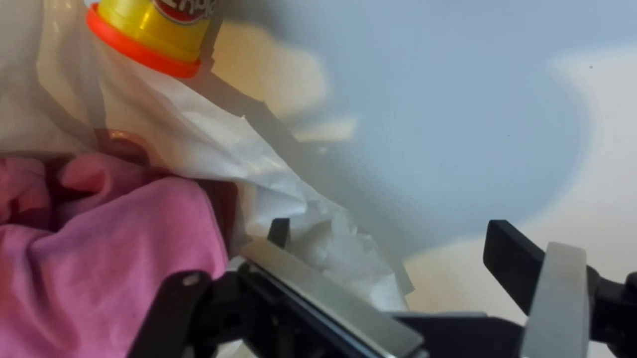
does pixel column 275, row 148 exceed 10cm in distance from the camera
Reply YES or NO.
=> YES
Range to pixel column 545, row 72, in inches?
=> 7.1in
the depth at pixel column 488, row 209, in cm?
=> 21.9cm
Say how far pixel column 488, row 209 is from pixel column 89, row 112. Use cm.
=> 23.0cm
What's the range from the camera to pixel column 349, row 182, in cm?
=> 22.5cm
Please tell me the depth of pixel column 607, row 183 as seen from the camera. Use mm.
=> 201mm
